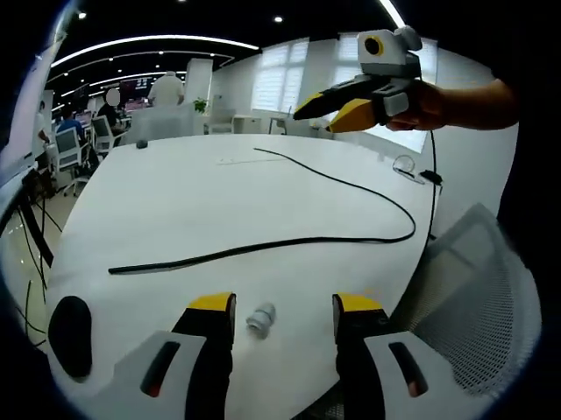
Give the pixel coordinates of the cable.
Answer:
(289, 242)

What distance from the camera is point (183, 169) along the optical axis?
493 millimetres

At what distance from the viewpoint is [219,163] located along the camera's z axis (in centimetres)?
58.0

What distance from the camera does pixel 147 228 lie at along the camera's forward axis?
25.1cm

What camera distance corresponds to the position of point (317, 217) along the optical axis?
37.7 centimetres

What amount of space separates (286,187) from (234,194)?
0.470 ft

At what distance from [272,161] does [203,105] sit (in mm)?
3494

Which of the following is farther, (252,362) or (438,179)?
(438,179)

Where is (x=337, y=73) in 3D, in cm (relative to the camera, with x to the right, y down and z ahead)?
(93.9, -236.4, 244.0)

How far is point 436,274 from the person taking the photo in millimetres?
250

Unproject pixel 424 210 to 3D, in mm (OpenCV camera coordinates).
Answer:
(531, -4, 550)

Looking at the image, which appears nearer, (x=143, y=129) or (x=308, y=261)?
(x=308, y=261)

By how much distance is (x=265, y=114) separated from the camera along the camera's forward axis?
13.464ft

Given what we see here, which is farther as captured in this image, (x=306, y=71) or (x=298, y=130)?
(x=306, y=71)

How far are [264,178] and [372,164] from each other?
0.844 metres

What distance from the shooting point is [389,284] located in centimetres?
23.7

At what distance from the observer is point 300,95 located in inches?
125.45

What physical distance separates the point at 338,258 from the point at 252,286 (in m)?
0.143

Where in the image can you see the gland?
(260,318)
